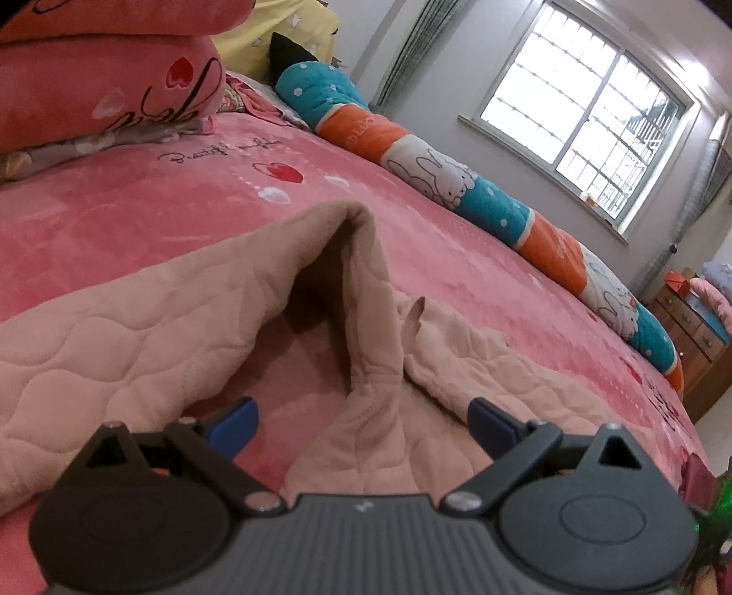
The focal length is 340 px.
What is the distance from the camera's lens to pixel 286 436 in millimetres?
189

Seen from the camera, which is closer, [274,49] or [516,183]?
[274,49]

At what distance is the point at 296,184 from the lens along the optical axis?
486mm

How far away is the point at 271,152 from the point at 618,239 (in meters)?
2.345

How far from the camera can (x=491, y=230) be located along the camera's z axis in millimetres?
880

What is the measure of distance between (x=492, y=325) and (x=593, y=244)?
2.150m

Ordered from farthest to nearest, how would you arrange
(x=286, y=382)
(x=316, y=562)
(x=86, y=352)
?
(x=286, y=382)
(x=86, y=352)
(x=316, y=562)

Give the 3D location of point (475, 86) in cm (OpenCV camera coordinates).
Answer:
(73.4, -154.7, 177.8)

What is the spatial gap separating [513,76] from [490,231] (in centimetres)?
175.9

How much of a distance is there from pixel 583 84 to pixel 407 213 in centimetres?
222.6

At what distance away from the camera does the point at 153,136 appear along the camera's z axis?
0.402 metres

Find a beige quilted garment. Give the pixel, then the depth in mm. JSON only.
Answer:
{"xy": [114, 330], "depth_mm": 157}

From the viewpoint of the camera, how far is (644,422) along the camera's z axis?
0.441m

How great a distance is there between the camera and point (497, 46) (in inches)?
62.42

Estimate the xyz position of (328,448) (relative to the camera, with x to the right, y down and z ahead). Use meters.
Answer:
(-0.018, 0.065, 0.172)

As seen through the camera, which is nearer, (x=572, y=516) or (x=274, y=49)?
(x=572, y=516)

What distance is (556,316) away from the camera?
0.590 m

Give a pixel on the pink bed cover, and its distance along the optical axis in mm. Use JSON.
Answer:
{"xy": [160, 206], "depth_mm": 302}

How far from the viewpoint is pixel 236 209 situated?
1.178ft
